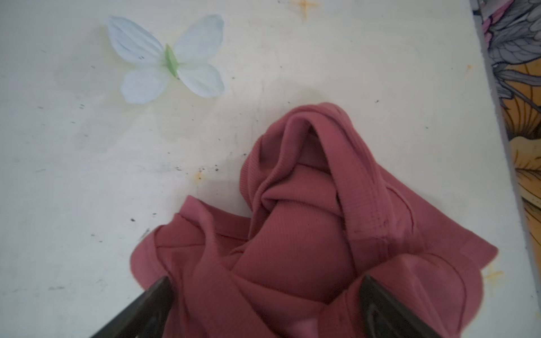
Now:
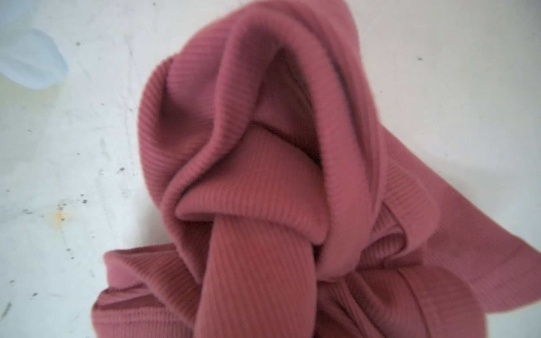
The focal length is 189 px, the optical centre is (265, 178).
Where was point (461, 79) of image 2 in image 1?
[448, 143]
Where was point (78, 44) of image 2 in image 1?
[233, 78]
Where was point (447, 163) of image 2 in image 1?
[441, 191]
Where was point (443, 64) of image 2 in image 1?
[439, 133]
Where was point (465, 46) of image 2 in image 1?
[450, 125]
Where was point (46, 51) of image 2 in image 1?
[214, 78]
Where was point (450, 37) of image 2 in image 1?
[442, 119]
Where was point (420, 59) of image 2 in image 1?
[426, 127]
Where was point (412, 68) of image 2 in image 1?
[421, 131]
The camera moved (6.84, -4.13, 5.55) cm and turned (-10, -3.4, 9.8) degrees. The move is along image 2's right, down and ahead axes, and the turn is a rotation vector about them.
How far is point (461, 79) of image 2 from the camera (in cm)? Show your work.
Match in image 1: (448, 143)
Lens distortion: small, but non-square pixels can throw off triangulation
Estimated depth ~ 11.4 cm
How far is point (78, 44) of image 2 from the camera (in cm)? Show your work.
Match in image 1: (233, 78)
Lens distortion: small, but non-square pixels can throw off triangulation
Estimated depth ~ 10.7 cm
